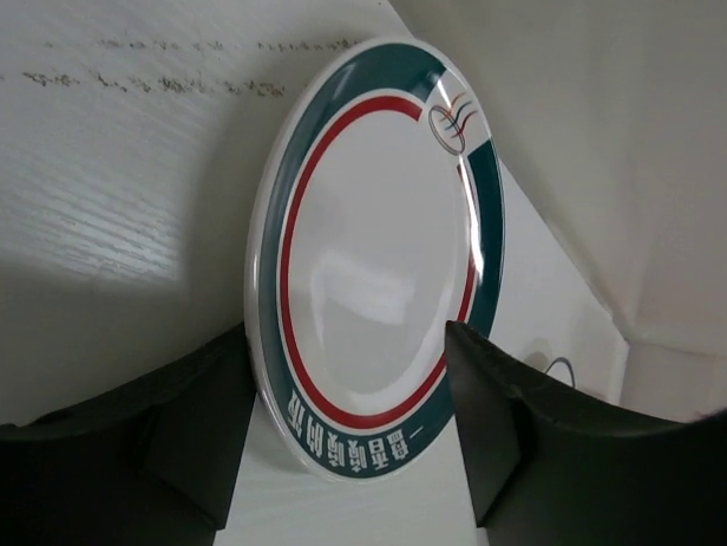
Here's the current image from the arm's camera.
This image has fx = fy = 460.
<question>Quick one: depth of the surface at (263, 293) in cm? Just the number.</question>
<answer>12.2</answer>
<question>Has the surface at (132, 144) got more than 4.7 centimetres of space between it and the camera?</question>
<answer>yes</answer>
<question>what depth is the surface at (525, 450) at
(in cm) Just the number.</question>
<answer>7.4</answer>
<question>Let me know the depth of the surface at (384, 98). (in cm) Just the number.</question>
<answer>17.8</answer>
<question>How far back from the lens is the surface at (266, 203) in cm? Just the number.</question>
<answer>11.8</answer>
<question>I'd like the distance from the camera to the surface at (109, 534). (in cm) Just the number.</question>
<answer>6.8</answer>
